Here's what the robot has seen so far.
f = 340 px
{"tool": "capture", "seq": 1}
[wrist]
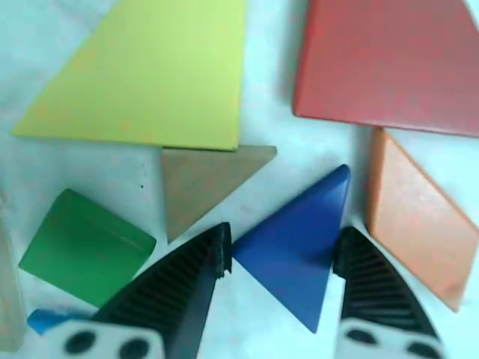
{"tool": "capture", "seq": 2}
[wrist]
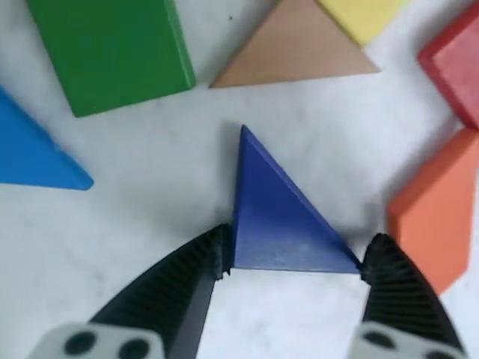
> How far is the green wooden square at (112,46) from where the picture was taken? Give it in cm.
8.8 cm
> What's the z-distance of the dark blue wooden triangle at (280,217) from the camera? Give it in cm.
11.0 cm
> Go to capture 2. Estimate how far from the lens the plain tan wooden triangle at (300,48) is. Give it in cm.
9.5 cm
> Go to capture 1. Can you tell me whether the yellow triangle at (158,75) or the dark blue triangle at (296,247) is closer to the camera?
the yellow triangle
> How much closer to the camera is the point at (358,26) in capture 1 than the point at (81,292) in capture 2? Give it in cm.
4.3 cm
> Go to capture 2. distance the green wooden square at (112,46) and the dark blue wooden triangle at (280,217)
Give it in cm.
6.9 cm
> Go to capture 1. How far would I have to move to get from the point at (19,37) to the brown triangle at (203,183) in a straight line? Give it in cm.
6.6 cm
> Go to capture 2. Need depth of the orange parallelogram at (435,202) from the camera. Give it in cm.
11.1 cm
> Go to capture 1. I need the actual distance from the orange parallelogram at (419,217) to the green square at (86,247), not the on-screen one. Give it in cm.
10.7 cm
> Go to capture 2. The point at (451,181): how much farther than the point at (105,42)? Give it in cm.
2.1 cm
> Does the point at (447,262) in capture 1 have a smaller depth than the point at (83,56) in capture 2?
no
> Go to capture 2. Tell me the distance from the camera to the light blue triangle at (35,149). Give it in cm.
9.7 cm
